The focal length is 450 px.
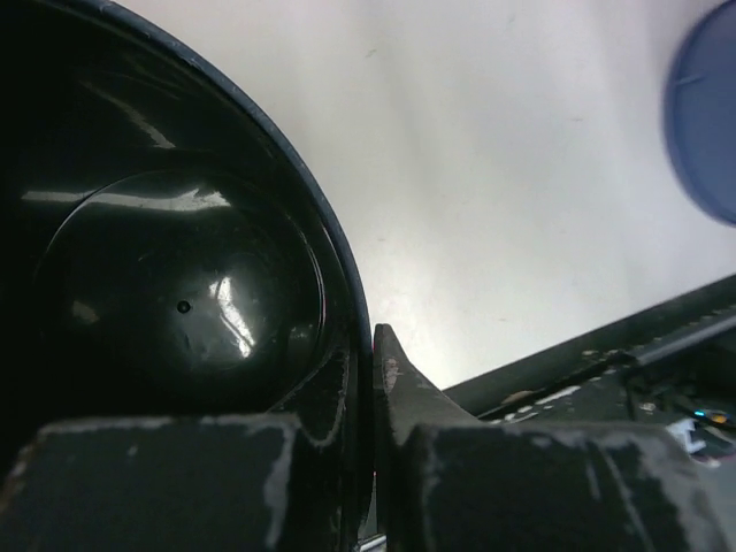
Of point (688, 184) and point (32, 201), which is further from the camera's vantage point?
point (688, 184)

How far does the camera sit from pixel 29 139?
189 mm

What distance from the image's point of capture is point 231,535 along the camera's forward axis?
2.9 cm

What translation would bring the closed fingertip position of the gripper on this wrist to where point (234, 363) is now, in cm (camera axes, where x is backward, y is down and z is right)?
(-6.7, 2.4, -6.6)

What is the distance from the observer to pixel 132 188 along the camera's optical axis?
209 mm

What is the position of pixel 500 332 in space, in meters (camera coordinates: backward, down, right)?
(-0.428, 0.055, 0.120)

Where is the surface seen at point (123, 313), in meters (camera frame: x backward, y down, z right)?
(-0.210, 0.018, -0.119)

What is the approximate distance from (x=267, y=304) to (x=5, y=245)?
116 mm

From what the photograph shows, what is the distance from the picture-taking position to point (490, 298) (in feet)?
1.388

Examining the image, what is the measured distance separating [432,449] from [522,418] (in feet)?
1.467

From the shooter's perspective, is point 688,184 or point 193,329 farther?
point 688,184

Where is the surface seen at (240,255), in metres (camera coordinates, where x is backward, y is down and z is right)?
(-0.217, -0.009, -0.065)

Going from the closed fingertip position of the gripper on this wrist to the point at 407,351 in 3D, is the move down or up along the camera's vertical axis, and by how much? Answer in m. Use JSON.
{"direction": "down", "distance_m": 0.050}

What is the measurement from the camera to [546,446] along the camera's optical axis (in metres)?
0.033

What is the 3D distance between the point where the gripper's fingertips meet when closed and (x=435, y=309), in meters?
0.268

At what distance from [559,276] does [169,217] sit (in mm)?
360

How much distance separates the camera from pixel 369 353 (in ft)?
0.383

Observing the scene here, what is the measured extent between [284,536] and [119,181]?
21.9cm

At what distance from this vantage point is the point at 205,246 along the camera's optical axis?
214 mm

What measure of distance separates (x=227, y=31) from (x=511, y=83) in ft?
0.826

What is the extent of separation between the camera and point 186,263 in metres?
0.213

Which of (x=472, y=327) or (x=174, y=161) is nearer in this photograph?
(x=174, y=161)

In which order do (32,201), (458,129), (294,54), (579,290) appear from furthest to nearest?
(579,290) → (458,129) → (294,54) → (32,201)

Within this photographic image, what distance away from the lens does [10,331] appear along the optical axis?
199 mm

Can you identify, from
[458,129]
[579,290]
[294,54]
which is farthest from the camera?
[579,290]

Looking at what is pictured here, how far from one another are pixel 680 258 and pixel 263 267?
457 mm

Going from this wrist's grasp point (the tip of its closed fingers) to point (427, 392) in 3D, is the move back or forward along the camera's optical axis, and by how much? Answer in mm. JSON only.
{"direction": "back", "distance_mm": 60}
